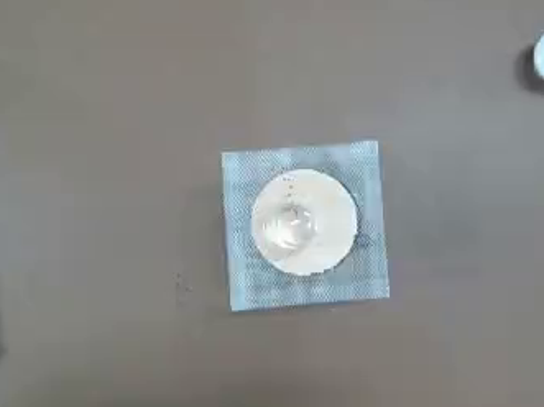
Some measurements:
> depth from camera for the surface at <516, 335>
~0.598 meters
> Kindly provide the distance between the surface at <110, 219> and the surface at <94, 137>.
~0.084 meters
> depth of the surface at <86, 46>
~0.660 meters
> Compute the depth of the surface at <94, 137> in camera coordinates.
~0.656 meters
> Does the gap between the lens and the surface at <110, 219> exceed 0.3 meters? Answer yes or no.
yes
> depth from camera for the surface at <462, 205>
~0.609 meters
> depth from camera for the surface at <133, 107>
~0.652 meters
